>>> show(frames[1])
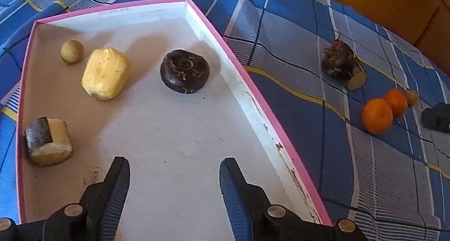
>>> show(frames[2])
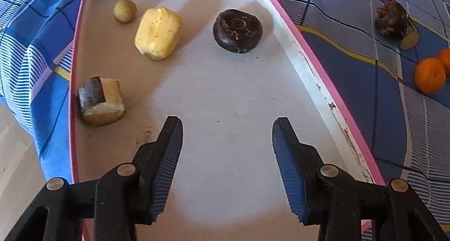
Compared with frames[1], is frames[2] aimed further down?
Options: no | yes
yes
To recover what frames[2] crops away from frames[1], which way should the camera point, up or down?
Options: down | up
up
